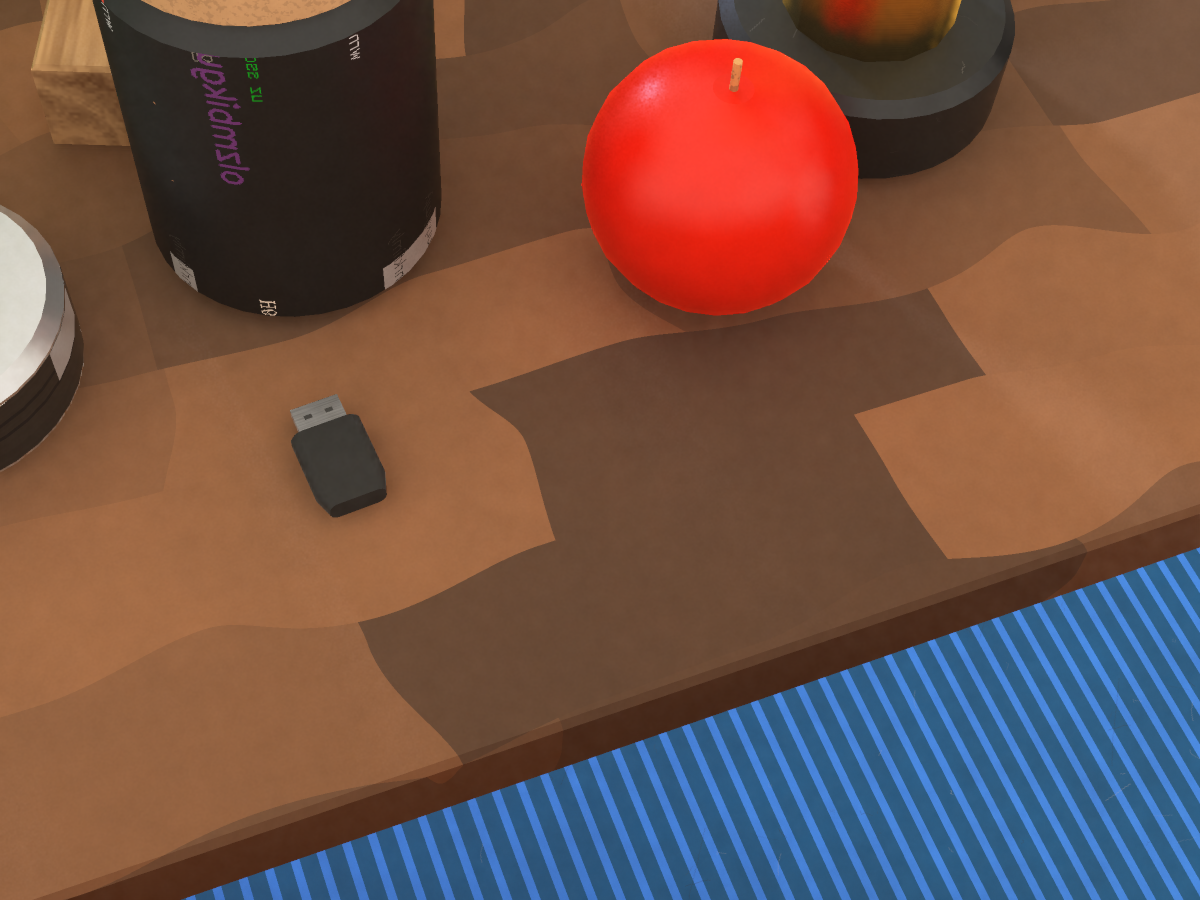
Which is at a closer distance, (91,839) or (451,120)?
(91,839)

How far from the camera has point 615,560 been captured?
0.479 meters

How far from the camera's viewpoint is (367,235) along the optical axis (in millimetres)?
492

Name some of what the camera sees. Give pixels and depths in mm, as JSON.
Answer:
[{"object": "plug", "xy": [337, 457], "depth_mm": 482}]

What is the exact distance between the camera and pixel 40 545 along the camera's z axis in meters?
0.473

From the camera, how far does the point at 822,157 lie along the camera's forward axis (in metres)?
0.477

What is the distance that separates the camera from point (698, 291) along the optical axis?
19.22 inches

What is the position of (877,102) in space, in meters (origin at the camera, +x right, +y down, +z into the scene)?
(0.083, -0.104, 0.528)

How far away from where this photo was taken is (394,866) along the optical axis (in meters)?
1.335

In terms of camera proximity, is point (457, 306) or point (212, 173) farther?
point (457, 306)

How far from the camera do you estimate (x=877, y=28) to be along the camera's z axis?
524mm

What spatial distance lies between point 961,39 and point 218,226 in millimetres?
235

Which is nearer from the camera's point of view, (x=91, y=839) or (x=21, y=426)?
(x=91, y=839)

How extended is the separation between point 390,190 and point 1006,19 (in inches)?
8.10

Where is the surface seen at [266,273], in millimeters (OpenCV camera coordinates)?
(-94, -50, 493)

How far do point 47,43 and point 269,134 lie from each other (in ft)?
0.395

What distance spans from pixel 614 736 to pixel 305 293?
0.153 meters

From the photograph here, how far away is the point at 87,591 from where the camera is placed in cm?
46.6
